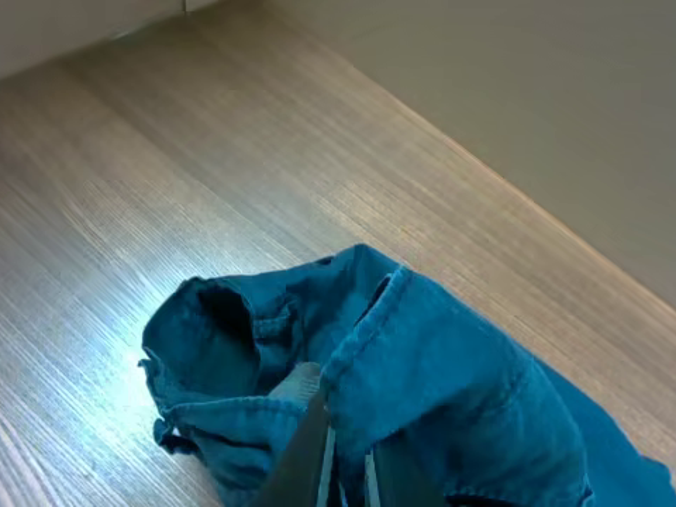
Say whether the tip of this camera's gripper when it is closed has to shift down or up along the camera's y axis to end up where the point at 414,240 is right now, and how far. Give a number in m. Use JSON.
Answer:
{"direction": "up", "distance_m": 0.048}

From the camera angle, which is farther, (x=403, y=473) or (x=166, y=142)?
(x=166, y=142)

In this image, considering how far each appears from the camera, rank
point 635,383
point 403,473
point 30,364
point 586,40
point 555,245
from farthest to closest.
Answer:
point 555,245
point 635,383
point 586,40
point 30,364
point 403,473

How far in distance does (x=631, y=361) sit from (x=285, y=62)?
51.4cm

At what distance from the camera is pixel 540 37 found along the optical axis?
41.5 cm

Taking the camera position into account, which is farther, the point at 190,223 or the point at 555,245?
the point at 555,245

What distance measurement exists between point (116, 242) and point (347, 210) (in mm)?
216

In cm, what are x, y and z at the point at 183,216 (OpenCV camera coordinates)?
(-14.3, -3.5, 43.1)

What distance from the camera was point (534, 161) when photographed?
494 mm

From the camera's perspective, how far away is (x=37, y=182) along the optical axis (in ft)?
1.386

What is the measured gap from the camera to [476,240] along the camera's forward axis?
48.1 cm

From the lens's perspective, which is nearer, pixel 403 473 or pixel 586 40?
pixel 403 473

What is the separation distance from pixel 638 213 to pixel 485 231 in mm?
150

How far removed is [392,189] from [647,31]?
0.260 metres

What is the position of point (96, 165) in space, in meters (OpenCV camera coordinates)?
(-0.231, -0.084, 0.443)

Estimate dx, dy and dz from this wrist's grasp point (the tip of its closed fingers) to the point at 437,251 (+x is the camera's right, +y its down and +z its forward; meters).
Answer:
(0.099, -0.036, 0.369)

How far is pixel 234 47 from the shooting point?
573 millimetres

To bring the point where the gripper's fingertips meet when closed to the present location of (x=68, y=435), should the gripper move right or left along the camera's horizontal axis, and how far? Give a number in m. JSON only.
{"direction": "left", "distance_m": 0.190}

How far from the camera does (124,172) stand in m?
0.444

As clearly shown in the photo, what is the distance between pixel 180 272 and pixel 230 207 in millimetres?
82

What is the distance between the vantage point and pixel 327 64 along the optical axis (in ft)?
1.928

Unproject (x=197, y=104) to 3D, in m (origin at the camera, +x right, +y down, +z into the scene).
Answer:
(-0.155, -0.164, 0.510)

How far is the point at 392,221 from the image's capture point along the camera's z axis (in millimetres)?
473

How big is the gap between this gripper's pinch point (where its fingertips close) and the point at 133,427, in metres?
0.293

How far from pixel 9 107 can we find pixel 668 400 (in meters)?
0.703

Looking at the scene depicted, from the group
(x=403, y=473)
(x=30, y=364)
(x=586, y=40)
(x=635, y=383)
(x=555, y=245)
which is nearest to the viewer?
(x=403, y=473)

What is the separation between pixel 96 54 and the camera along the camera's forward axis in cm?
52.2
